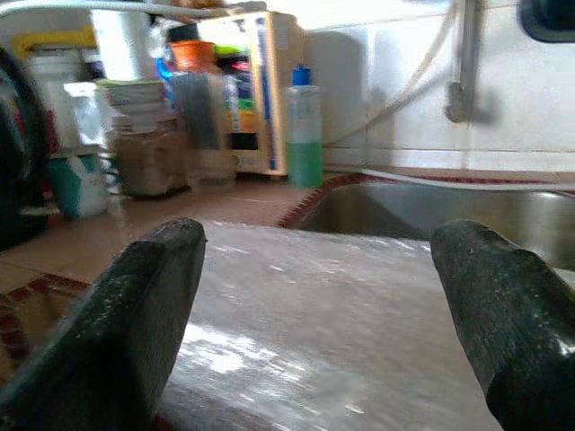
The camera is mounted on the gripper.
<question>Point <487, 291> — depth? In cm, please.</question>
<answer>7.3 cm</answer>
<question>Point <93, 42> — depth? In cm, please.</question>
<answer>79.9 cm</answer>
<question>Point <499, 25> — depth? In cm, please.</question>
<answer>59.5 cm</answer>
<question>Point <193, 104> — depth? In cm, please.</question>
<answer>60.0 cm</answer>
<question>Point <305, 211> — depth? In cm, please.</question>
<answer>55.2 cm</answer>
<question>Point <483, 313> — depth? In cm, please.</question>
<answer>7.4 cm</answer>
